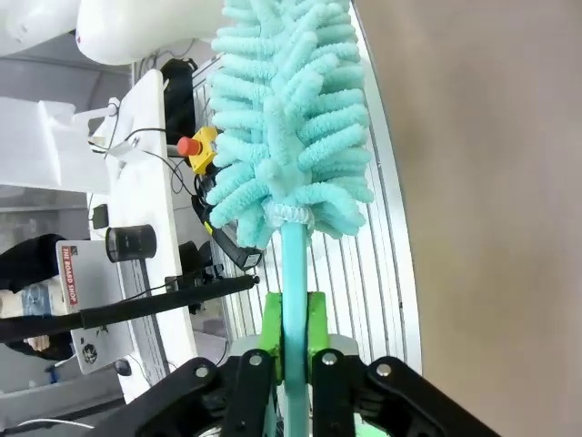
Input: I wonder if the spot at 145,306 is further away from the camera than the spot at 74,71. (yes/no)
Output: No
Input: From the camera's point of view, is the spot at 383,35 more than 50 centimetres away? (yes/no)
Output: No
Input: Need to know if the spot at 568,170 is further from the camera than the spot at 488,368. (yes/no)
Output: No
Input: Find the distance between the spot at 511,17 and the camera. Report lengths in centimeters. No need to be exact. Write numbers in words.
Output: Twenty-three centimetres
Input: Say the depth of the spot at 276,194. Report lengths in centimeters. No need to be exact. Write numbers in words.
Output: Twelve centimetres
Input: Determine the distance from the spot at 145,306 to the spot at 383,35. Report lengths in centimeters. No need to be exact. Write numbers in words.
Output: Forty-two centimetres
